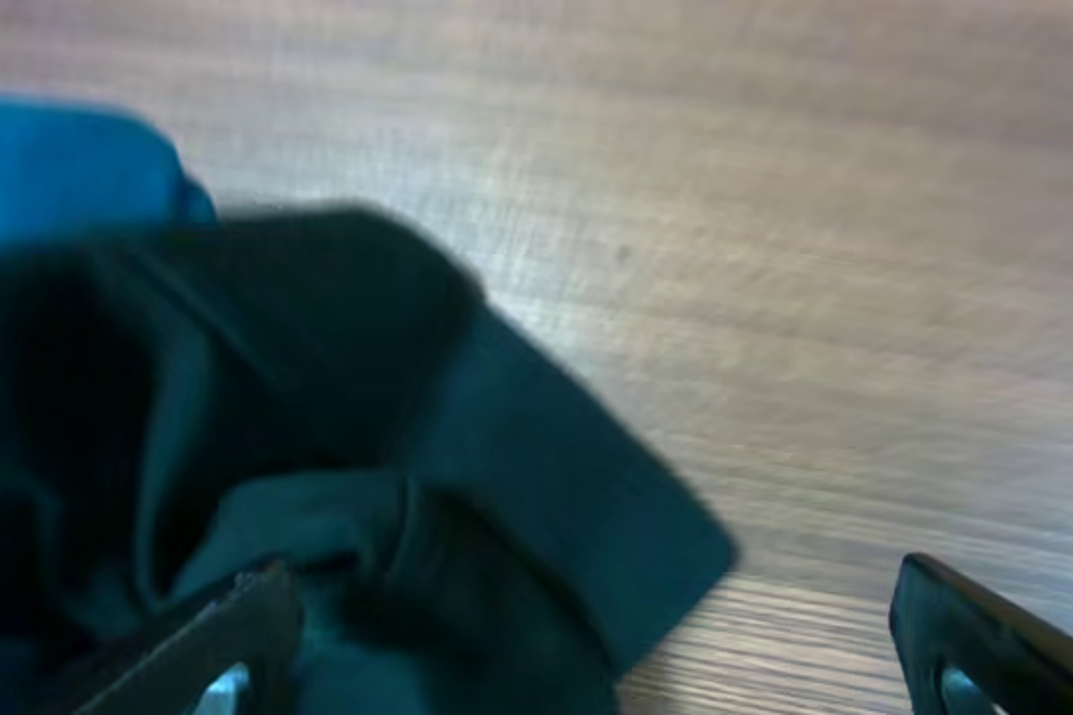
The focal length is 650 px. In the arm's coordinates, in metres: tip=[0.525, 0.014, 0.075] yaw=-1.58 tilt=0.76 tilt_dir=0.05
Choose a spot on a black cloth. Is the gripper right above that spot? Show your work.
Black cloth: pixel (257, 390)
Spot straight below the gripper: (611, 575)
Offset right in the picture: about -0.073 m
Offset up in the picture: about 0.037 m
Picture right, in the arm's axes = (cos(yaw), sin(yaw)) = (cos(-1.58), sin(-1.58)) = (-0.009, -1.000)
Picture up, in the arm's axes = (-sin(yaw), cos(yaw)) = (1.000, -0.009)
Move = offset right * picture right + offset up * picture up = -0.073 * (-0.009, -1.000) + 0.037 * (1.000, -0.009) = (0.038, 0.073) m
Target = tip + move = (0.525, 0.014) + (0.038, 0.073) = (0.563, 0.087) m
Length of the move = sqrt(0.038^2 + 0.073^2) = 0.082 m
Lined up (within 0.02 m)? 0.082 >= 0.02, so no
